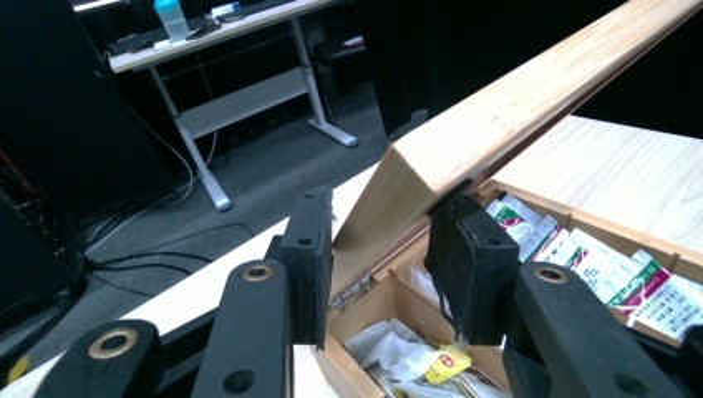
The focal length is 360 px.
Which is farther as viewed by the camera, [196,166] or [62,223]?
[196,166]

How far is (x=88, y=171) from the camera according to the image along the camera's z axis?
5.419 ft

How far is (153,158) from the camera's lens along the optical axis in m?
1.642

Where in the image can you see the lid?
(498, 125)

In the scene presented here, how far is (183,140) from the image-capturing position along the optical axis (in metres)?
1.796

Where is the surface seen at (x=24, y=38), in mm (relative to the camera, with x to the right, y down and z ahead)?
(-1173, -574, 1283)

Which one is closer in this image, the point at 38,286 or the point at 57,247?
the point at 38,286

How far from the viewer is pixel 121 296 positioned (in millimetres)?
1375

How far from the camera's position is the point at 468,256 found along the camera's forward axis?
78mm

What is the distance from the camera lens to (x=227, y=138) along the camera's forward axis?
7.260 ft

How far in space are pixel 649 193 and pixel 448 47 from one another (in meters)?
1.356

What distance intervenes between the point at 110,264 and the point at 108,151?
0.499 metres

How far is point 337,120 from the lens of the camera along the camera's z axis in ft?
7.525

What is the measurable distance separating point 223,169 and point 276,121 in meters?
0.542

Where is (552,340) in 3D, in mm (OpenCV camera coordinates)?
(31, 22, 56)

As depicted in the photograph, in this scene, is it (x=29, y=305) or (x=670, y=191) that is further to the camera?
(x=29, y=305)

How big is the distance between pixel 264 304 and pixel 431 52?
5.627 ft

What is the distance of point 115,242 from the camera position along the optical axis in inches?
66.04
